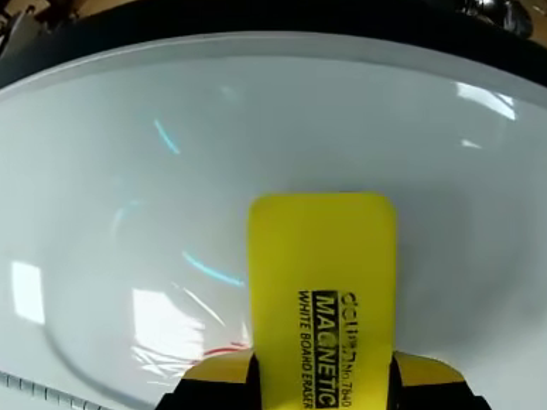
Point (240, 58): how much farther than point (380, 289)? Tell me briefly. Point (240, 58) is farther by 5.1 cm.
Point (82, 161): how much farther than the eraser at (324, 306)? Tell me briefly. Point (82, 161) is farther by 5.6 cm.
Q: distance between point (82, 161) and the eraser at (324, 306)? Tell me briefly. roughly 14.6 cm
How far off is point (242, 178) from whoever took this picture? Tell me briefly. The depth is 12.7 cm.
